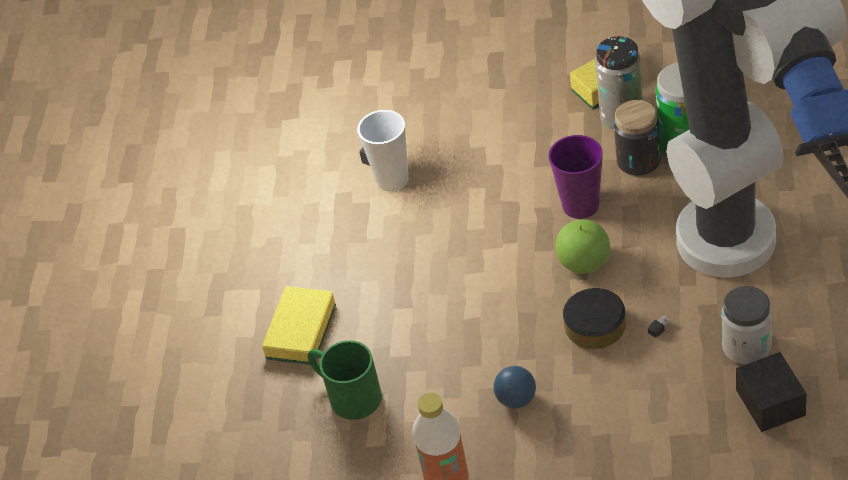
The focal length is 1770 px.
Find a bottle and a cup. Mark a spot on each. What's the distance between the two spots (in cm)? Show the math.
Bottle: pixel (438, 441), depth ≈ 219.2 cm
Cup: pixel (385, 148), depth ≈ 258.7 cm
Offset in the image plane ≈ 39.0 cm
Depth offset = 258.7 - 219.2 = 39.5 cm
Straight-line distance = √(offset in the image plane² + depth offset²) = √(39.0² + 39.5²) = 55.5 cm
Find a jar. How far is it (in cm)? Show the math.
Location: (637, 137)
Edge pixels: (634, 100), (639, 174)
Apparent span = √((639 - 634)² + (174 - 100)²) = 74 px
Physical span ≈ 11.0 cm
Distance = focal length × physical span / apparent span = 1770 × 11.0 / 74 = 263.1 cm
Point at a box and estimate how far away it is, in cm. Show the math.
Location: (771, 391)
Edge pixels: (759, 359), (783, 423)
Apparent span = √((783 - 759)² + (423 - 359)²) = 68 px
Physical span ≈ 8.8 cm
Distance = focal length × physical span / apparent span = 1770 × 8.8 / 68 = 229.1 cm
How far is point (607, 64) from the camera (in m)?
2.588
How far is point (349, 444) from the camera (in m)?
2.369
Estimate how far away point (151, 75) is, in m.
2.919
